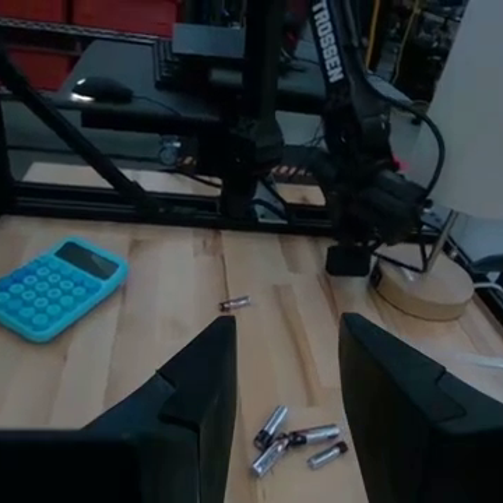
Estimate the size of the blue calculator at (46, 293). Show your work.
True span ≈ 15.6 cm
Edge pixels: (3, 323), (109, 253)
Span in pixels = √((109 − 3)² + (323 − 253)²) = 127 px
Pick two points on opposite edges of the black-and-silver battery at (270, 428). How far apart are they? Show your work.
True span ≈ 4.9 cm
Edge pixels: (257, 447), (286, 407)
Span in pixels = √((286 − 257)² + (447 − 407)²) = 49 px
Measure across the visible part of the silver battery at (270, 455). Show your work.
True span ≈ 4.7 cm
Edge pixels: (253, 473), (288, 438)
Span in pixels = √((288 − 253)² + (473 − 438)²) = 49 px
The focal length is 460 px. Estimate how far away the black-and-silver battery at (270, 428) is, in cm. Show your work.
Depth = focal length × true span / span in pixels = 460 × 4.9 / 49 = 46.0 cm
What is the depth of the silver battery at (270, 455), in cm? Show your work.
Depth = focal length × true span / span in pixels = 460 × 4.7 / 49 = 44.1 cm
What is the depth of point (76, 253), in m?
0.595
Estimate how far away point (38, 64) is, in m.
2.531
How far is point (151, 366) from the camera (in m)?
0.492
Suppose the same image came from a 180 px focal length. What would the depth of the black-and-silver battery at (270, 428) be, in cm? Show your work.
Depth = focal length × true span / span in pixels = 180 × 4.9 / 49 = 18.0 cm
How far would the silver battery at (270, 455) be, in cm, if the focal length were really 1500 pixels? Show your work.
Depth = focal length × true span / span in pixels = 1500 × 4.7 / 49 = 143.9 cm
